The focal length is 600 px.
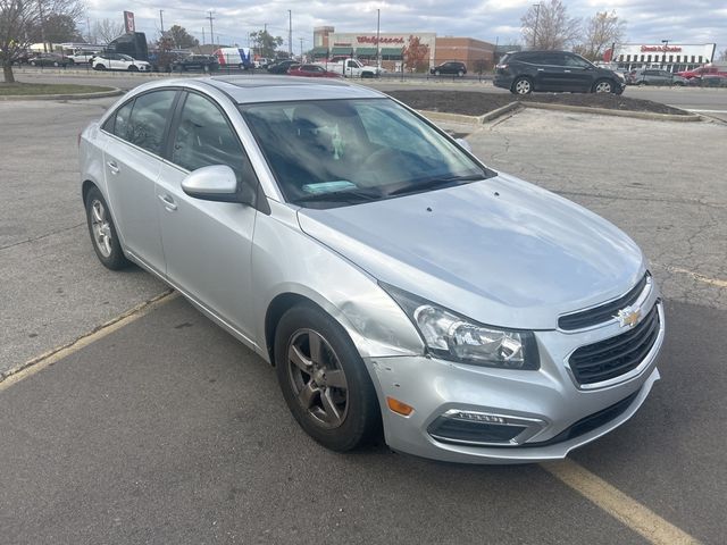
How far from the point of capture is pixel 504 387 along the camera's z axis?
2.29 meters

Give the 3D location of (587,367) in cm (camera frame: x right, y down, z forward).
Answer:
(90, 38, 240)

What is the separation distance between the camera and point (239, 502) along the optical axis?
8.36 feet

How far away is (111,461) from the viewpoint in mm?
2793

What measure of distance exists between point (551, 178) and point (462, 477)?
7.31 metres

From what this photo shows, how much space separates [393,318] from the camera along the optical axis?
239 cm

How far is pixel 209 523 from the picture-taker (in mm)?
2430

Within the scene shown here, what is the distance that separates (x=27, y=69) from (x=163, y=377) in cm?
5962

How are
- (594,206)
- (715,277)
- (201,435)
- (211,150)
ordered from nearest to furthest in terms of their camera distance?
(201,435)
(211,150)
(715,277)
(594,206)

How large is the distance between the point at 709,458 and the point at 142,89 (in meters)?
4.42

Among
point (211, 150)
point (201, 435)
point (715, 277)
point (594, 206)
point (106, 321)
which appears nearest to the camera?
point (201, 435)

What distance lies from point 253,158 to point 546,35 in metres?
79.5

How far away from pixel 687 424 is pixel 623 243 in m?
0.99

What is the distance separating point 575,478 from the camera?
2701mm

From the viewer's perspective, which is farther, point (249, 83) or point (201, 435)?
point (249, 83)

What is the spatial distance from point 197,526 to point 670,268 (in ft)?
15.1

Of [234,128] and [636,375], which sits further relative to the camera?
[234,128]

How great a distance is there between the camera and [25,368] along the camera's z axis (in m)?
3.60

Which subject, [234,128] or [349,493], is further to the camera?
[234,128]

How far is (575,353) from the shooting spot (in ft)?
7.74

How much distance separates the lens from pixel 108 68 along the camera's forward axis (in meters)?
52.2

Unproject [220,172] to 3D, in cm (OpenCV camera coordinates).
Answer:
(-73, -51, 306)

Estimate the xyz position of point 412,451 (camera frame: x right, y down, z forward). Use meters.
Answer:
(0.20, 0.73, 2.46)
